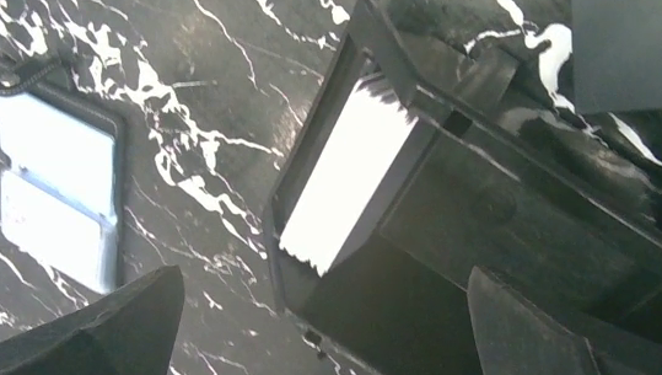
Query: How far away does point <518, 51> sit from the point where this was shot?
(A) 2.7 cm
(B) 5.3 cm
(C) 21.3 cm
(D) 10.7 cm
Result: C
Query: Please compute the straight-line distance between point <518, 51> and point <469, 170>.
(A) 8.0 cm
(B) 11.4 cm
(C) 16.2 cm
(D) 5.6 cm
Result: D
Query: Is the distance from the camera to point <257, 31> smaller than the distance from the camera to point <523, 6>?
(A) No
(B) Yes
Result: A
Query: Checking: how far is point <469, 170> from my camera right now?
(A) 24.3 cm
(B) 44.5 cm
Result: A
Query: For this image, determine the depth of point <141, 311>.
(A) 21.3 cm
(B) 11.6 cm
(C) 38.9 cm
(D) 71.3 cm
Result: B
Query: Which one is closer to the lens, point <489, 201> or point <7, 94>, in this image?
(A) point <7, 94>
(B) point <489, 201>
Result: B
